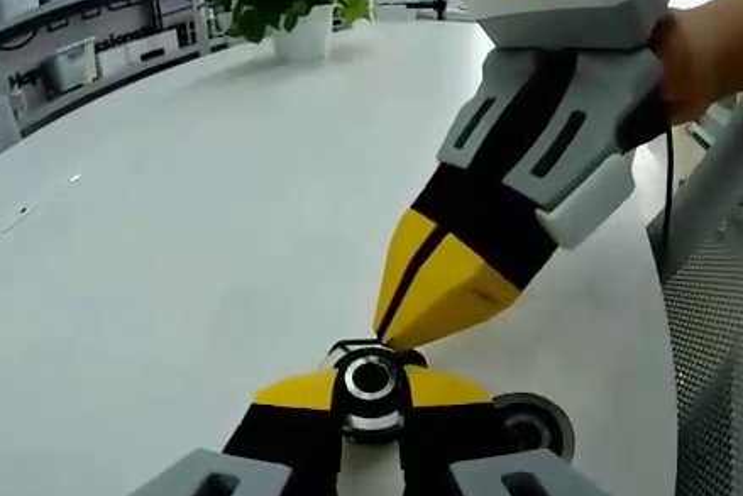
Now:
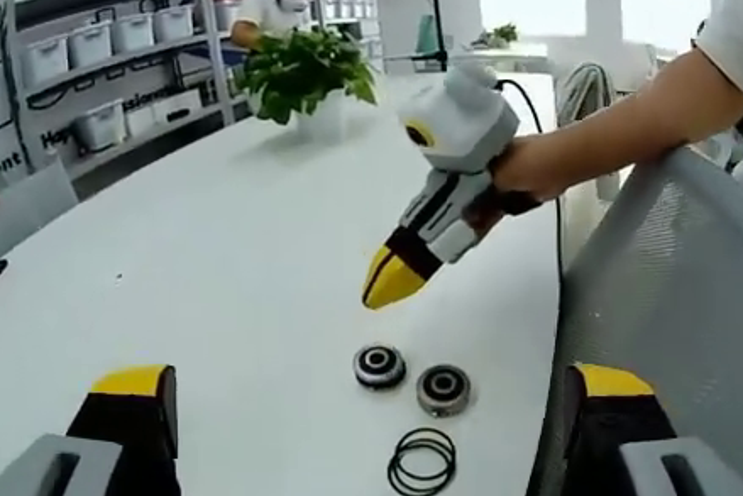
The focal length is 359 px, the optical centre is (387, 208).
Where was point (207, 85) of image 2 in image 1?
[186, 26]
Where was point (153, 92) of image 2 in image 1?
[129, 32]
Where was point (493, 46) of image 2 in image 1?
hidden
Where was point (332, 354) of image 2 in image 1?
[283, 357]
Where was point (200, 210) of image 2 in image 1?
[140, 134]
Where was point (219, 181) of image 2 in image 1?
[171, 104]
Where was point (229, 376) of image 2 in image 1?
[109, 380]
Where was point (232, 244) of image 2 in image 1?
[164, 170]
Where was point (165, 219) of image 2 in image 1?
[99, 146]
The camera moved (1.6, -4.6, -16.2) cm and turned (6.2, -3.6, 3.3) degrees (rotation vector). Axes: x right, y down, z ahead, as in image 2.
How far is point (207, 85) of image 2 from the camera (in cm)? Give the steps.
Match in image 1: (186, 26)
Lens distortion: too large to triangulate
Depth ≈ 259.4 cm
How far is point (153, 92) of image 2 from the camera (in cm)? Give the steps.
Match in image 1: (129, 32)
Lens distortion: too large to triangulate
Depth ≈ 233.3 cm
